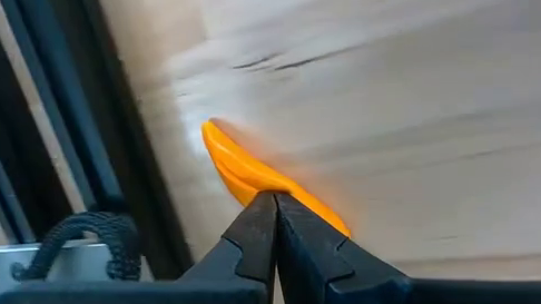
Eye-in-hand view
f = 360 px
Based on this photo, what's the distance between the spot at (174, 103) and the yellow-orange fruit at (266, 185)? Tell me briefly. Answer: approx 4.2 centimetres
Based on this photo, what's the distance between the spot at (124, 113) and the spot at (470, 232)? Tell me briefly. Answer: approx 11.2 centimetres
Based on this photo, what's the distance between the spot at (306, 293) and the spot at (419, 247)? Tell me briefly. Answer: approx 5.0 centimetres
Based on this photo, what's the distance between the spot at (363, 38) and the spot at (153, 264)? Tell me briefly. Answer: approx 10.0 centimetres
